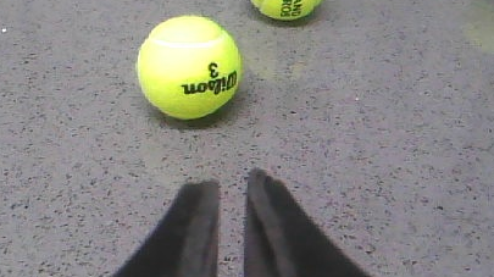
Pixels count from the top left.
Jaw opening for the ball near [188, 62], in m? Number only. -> 0.066
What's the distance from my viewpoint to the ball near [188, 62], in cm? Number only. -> 36.2
